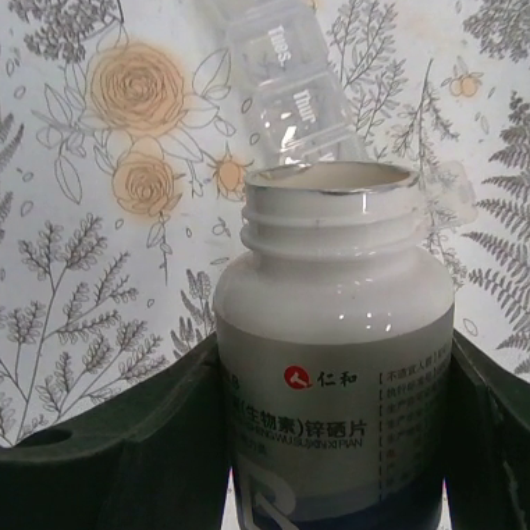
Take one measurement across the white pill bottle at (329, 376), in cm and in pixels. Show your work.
Actual span: about 4.4 cm
Endpoints: (226, 376), (447, 376)
Span in the image = 447 - 226 = 221 px
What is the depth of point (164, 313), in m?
0.247
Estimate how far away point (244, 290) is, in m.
0.102
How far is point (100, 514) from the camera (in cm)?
6.1
